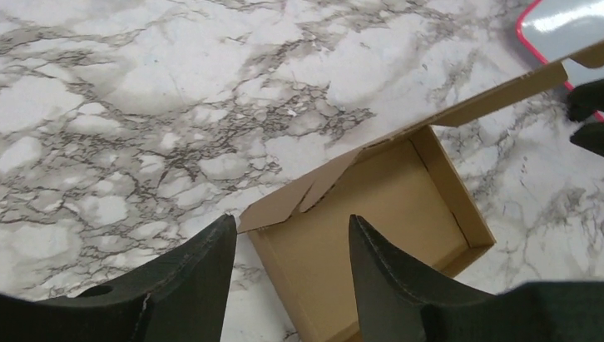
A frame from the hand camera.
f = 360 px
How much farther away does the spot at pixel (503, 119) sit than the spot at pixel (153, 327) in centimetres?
~37.0 centimetres
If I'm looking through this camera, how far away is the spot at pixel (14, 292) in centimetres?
~23.0 centimetres
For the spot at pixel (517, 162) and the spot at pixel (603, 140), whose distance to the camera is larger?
the spot at pixel (517, 162)
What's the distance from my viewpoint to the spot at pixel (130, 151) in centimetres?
~28.0 centimetres
